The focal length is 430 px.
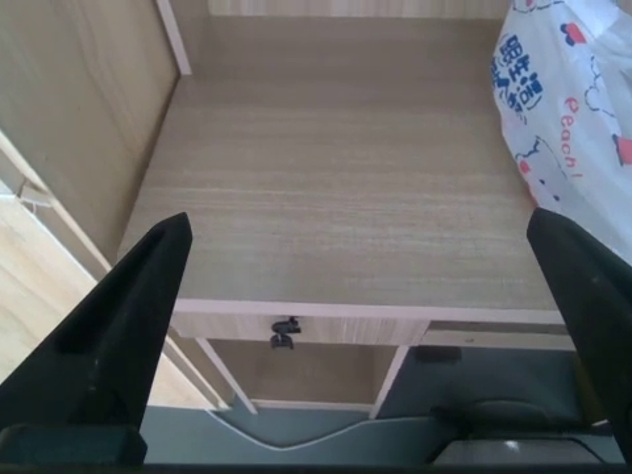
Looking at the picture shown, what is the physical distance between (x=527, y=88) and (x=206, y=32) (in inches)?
16.29

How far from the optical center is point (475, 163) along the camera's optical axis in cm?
47.3

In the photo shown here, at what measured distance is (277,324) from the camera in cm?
41.9

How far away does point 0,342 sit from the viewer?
621mm

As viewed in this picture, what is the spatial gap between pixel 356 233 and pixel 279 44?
0.321 metres

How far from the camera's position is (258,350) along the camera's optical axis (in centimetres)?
91.9

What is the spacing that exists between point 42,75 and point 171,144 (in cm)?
16.9

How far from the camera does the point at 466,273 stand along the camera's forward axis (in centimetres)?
39.7

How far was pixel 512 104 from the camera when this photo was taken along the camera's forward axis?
44.4cm

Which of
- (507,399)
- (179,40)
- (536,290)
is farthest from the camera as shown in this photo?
(507,399)

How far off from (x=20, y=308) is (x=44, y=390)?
522mm

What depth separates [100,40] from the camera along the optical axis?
1.298 ft

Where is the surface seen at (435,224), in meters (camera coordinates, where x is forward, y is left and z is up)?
(0.428, -0.114, 0.011)

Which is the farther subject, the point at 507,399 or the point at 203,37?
the point at 507,399

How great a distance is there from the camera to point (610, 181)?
346 mm

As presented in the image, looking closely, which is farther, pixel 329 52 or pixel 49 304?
pixel 329 52

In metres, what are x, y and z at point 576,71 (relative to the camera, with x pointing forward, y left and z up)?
(0.368, -0.215, 0.137)

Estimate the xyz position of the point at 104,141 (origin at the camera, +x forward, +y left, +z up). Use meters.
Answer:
(0.410, 0.198, 0.088)

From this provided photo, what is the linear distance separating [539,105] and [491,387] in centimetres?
77.5

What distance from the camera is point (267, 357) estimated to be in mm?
908

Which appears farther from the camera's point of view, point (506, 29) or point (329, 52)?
point (329, 52)

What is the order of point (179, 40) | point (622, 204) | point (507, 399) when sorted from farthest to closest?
point (507, 399) > point (179, 40) > point (622, 204)
